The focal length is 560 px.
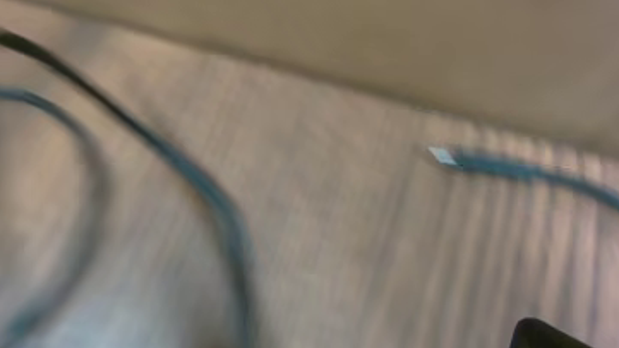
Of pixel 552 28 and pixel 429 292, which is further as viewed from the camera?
pixel 429 292

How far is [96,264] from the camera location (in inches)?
7.99

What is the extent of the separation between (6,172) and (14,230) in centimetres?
2.6

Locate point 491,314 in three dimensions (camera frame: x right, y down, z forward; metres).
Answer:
(0.062, 0.048, 0.205)

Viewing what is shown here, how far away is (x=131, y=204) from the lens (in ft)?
0.696

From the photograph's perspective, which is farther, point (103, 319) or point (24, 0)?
point (24, 0)

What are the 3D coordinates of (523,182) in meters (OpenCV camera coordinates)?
(0.080, 0.003, 0.223)

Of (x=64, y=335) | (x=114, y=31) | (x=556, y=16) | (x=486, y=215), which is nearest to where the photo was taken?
(x=556, y=16)

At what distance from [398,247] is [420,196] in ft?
0.073

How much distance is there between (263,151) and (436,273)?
79 mm

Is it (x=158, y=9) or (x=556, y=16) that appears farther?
(x=158, y=9)

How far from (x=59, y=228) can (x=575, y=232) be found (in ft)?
0.633

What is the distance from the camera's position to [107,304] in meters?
0.198

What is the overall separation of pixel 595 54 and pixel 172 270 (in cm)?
15.8

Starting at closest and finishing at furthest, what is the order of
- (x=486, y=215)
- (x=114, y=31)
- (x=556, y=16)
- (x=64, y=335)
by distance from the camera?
(x=556, y=16), (x=64, y=335), (x=486, y=215), (x=114, y=31)

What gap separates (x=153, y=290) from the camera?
201mm

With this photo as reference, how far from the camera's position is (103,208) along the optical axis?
0.211 meters

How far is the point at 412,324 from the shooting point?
0.202 metres

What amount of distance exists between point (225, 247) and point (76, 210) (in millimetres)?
61

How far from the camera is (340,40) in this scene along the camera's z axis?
0.208 m

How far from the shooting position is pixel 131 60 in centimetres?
23.5

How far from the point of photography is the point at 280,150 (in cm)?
22.3

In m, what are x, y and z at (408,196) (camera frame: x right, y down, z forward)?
(0.037, 0.008, 0.219)
